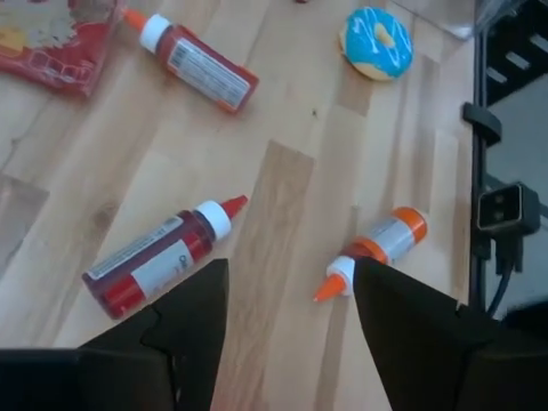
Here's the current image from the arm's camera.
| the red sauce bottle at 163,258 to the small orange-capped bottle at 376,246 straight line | 163 mm. |
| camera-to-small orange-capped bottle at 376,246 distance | 292 mm. |
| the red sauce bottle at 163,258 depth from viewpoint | 224 mm. |
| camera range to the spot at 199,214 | 247 mm. |
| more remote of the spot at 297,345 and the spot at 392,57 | The spot at 392,57. |
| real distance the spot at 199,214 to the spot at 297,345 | 123 mm. |
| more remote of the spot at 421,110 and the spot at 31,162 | The spot at 421,110. |
